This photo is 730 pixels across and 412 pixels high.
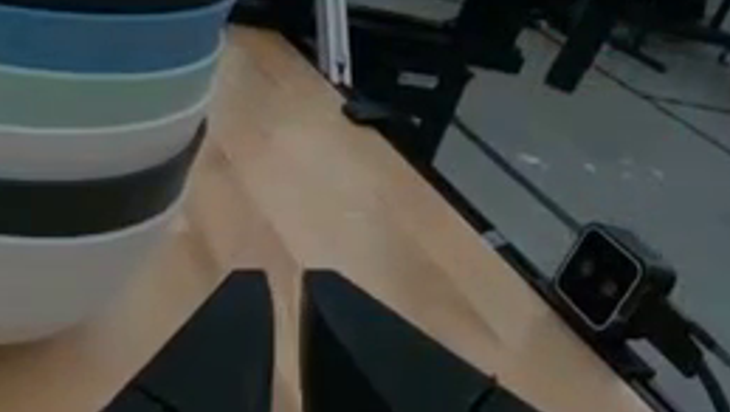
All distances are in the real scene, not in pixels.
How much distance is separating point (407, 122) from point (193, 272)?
35.0 centimetres

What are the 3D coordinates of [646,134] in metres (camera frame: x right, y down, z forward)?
(1.291, -0.342, 4.516)

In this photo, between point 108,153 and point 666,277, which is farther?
point 666,277

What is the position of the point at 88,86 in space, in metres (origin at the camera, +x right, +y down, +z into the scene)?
(-0.080, -0.034, 0.253)

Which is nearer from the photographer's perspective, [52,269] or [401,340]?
[401,340]

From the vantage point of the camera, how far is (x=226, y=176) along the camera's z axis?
532 mm

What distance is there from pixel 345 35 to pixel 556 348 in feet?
1.278

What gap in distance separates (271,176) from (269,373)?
1.562 ft

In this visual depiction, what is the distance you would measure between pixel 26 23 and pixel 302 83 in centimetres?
50.8

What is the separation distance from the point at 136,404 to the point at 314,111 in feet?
2.069

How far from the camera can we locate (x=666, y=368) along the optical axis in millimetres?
500

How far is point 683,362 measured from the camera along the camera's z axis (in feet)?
1.642

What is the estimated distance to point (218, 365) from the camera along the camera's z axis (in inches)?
3.05

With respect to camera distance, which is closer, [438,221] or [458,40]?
[438,221]

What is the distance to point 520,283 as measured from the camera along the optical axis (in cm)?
55.4

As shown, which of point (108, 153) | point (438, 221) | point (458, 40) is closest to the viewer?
point (108, 153)

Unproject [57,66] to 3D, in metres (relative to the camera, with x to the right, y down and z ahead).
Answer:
(-0.086, -0.039, 0.246)

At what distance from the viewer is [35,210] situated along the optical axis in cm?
26.7

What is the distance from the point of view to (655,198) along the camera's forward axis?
3.718 metres

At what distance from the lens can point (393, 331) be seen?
0.089m

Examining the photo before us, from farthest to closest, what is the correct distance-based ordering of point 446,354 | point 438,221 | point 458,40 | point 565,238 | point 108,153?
1. point 565,238
2. point 458,40
3. point 438,221
4. point 108,153
5. point 446,354

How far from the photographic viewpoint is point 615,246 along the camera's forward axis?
50.9 cm

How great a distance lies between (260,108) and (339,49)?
0.521 ft
